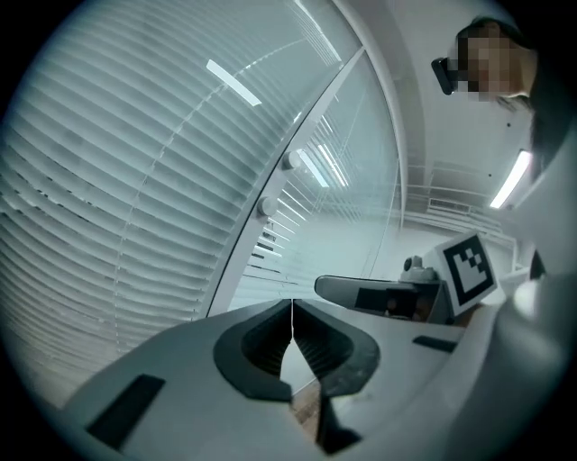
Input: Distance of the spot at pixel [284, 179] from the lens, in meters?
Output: 0.271m.
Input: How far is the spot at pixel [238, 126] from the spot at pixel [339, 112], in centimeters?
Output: 43.0cm.
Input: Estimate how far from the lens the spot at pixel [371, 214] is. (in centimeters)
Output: 84.8cm.
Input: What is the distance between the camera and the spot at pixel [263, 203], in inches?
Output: 9.7in.
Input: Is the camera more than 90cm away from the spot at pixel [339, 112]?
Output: No.
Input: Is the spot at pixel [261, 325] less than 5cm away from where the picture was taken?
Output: No.
